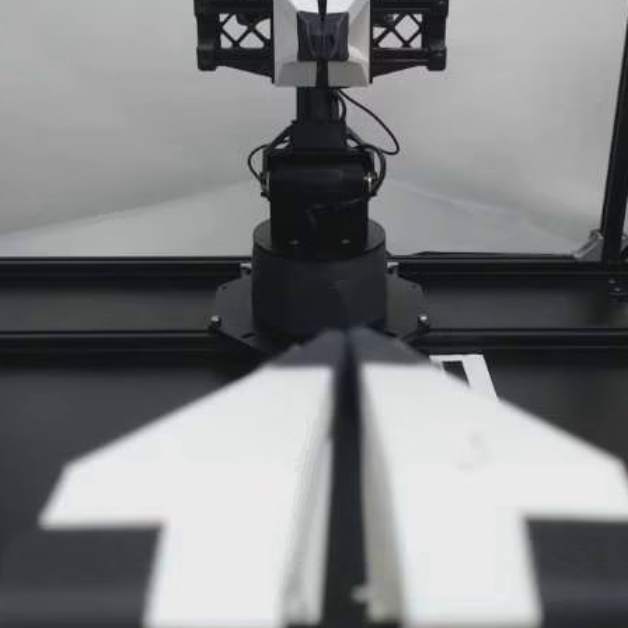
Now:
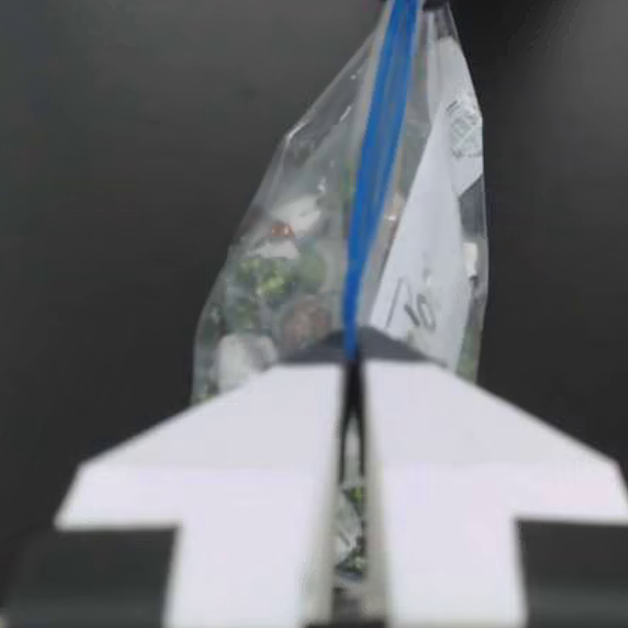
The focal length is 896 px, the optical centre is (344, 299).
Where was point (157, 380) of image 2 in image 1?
out of view
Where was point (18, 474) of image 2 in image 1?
out of view
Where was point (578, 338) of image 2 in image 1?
out of view
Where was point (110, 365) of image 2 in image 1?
out of view
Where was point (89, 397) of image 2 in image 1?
out of view
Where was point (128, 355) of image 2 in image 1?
out of view
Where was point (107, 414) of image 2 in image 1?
out of view
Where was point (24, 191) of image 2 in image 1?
out of view
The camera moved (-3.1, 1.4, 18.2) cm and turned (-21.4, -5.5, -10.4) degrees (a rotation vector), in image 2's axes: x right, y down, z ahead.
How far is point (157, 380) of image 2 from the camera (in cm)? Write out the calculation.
Match in image 1: out of view, so can't triangulate
Estimated depth ≈ 29.3 cm
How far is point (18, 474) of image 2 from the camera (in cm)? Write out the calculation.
Match in image 1: out of view, so can't triangulate
Estimated depth ≈ 26.7 cm
